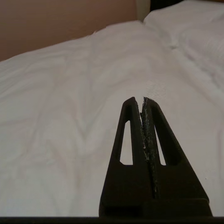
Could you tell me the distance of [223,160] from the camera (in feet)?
1.069

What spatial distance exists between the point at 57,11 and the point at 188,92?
2160mm

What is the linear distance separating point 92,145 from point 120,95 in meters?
0.169

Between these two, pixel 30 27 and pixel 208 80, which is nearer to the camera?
pixel 208 80

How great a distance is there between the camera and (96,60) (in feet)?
3.278

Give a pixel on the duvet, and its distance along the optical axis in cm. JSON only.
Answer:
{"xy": [51, 124], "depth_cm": 66.4}

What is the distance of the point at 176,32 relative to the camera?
3.378 feet

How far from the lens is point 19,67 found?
134.9 cm

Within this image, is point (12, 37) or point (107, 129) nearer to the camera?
point (107, 129)

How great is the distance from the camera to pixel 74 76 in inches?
38.19

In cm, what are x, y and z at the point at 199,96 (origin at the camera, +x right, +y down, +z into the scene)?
(21.6, -3.7, 48.2)

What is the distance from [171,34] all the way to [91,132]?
0.820 metres

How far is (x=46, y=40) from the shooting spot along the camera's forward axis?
2.393 m

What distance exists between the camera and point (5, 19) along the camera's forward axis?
2.221 metres

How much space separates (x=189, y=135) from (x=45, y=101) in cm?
62.6

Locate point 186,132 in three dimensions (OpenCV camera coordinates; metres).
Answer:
(0.148, 0.040, 0.391)

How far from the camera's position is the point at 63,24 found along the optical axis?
7.563 feet

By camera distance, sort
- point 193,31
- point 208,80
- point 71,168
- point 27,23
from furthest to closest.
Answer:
point 27,23 > point 193,31 > point 208,80 > point 71,168
